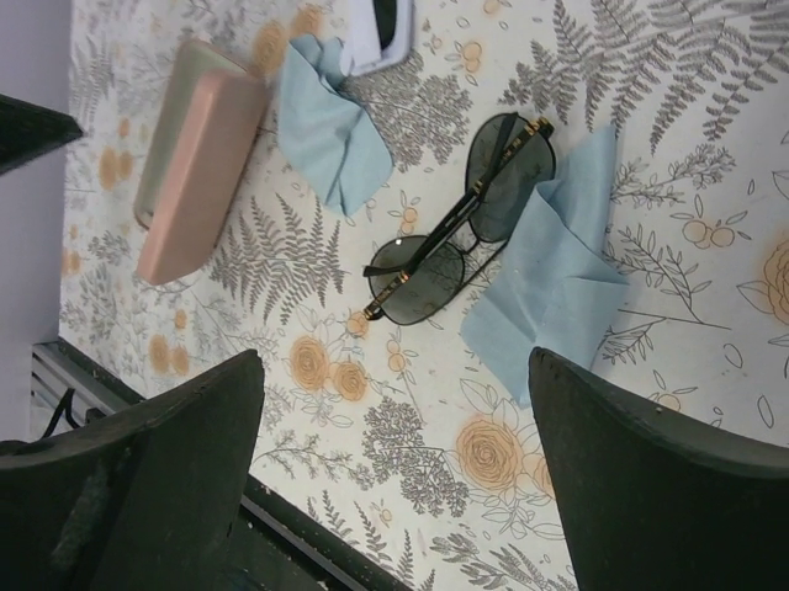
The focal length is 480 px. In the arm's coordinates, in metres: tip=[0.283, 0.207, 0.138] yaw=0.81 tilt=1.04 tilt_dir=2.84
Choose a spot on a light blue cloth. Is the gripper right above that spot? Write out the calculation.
Light blue cloth: at (555, 296)
Where the gripper would land: (534, 341)
Gap right in the image ~ 0.009 m
Gap up in the image ~ 0.022 m
Image right, in the arm's axes = (cos(yaw), sin(yaw)) = (cos(0.81), sin(0.81)) = (0.689, 0.724)
Image up, in the arm's axes = (-sin(yaw), cos(yaw)) = (-0.724, 0.689)
Move = gap right * image right + gap up * image up = 0.009 * (0.689, 0.724) + 0.022 * (-0.724, 0.689) = (-0.010, 0.022) m
Target = tip + move = (0.283, 0.207) + (-0.010, 0.022) = (0.273, 0.229) m
Length of the move = sqrt((-0.010)**2 + 0.022**2) = 0.024 m
Lined up (within 0.02 m)? 0.024 >= 0.02, so no
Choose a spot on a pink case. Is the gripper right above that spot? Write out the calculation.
Pink case: at (228, 99)
Where the gripper would land: (534, 341)
Gap right in the image ~ -0.205 m
Gap up in the image ~ 0.166 m
Image right, in the arm's axes = (cos(yaw), sin(yaw)) = (cos(0.81), sin(0.81)) = (0.689, 0.724)
Image up, in the arm's axes = (-sin(yaw), cos(yaw)) = (-0.724, 0.689)
Move = gap right * image right + gap up * image up = -0.205 * (0.689, 0.724) + 0.166 * (-0.724, 0.689) = (-0.261, -0.034) m
Target = tip + move = (0.283, 0.207) + (-0.261, -0.034) = (0.022, 0.173) m
Length of the move = sqrt((-0.261)**2 + (-0.034)**2) = 0.263 m
Lined up (within 0.02 m)? 0.263 >= 0.02, so no
